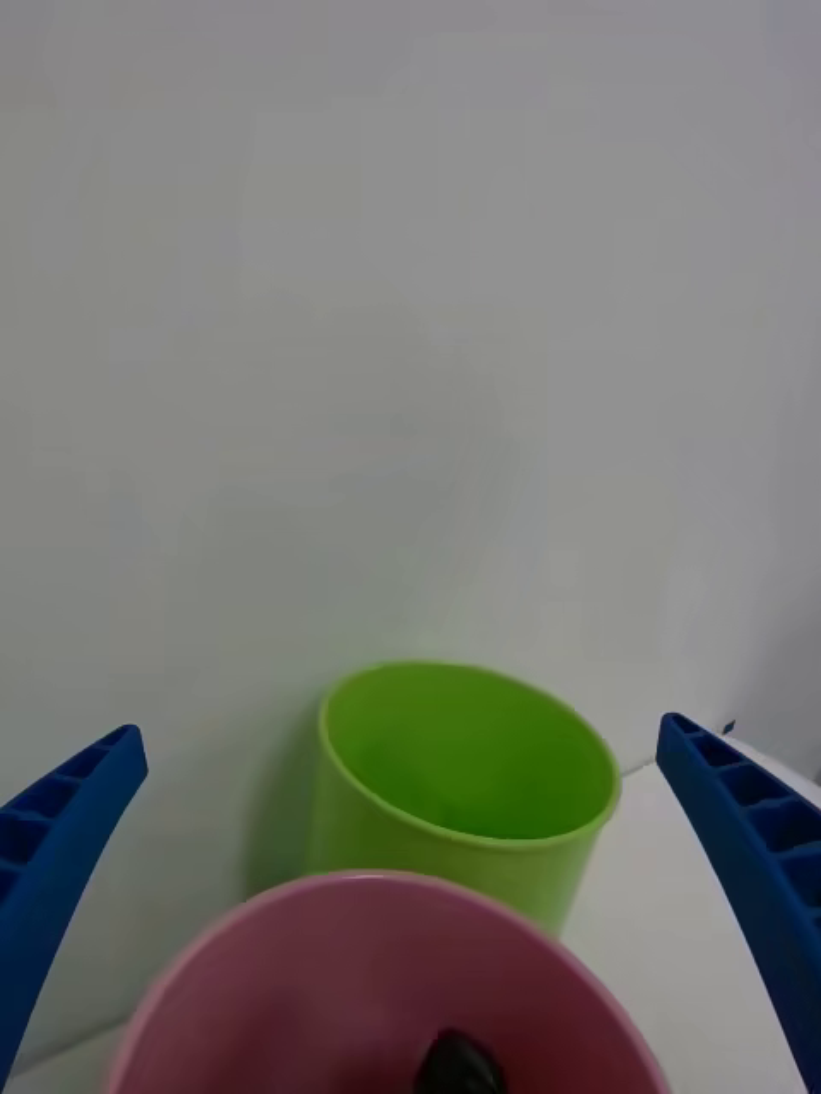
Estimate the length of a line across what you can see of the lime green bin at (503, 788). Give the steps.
Actual size ≈ 14.2 cm
Edges: (321, 750), (604, 823)
Size in pixels = √((604 − 321)² + (823 − 750)²) = 292 px
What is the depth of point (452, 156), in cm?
33.5
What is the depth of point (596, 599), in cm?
57.0
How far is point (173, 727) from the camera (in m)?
0.359
